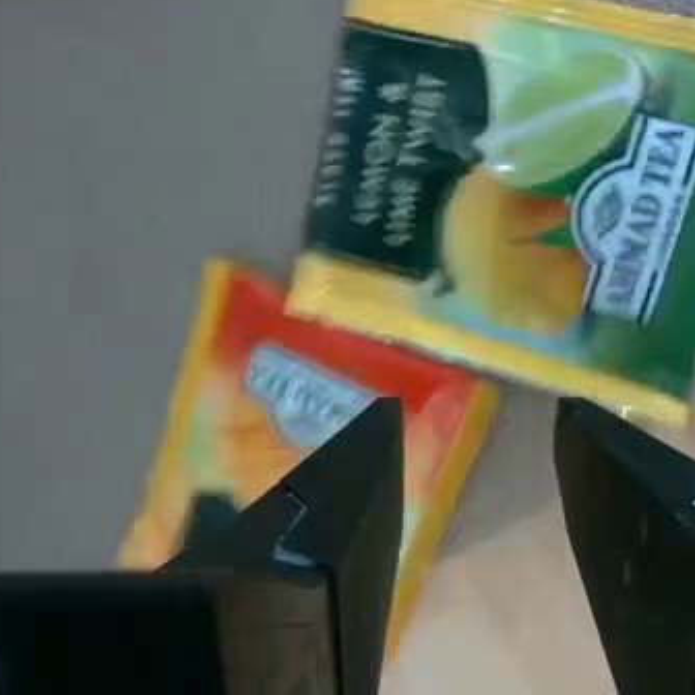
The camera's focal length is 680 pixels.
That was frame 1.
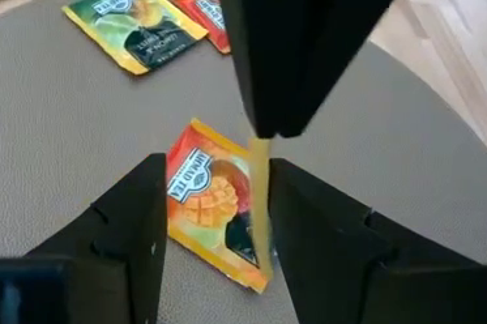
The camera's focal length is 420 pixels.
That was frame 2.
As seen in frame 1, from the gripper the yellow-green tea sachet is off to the right.
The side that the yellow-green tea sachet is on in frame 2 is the left.
